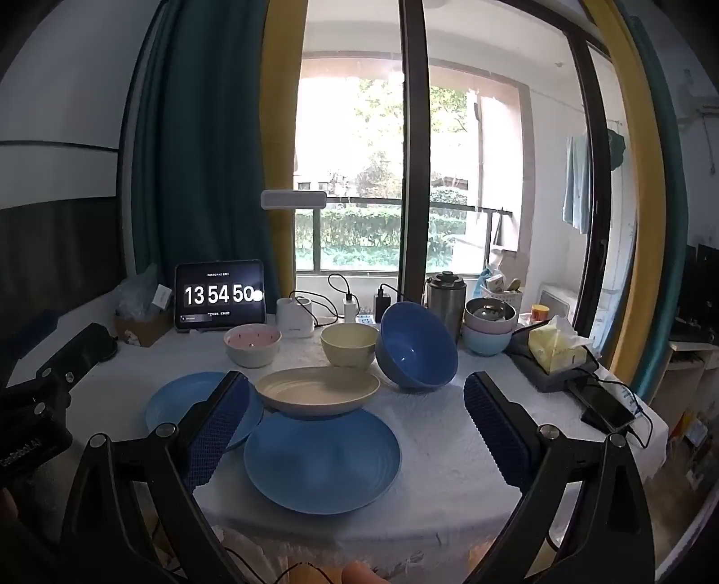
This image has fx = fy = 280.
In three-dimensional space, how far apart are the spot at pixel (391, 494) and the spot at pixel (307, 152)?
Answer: 2.24 meters.
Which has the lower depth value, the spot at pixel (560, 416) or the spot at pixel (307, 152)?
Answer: The spot at pixel (560, 416).
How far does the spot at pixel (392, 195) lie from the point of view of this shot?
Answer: 2.09 meters.
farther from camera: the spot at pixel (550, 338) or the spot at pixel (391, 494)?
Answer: The spot at pixel (550, 338).
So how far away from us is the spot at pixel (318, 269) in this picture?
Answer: 2.27 meters.
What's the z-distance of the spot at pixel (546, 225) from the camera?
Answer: 2.03 meters.
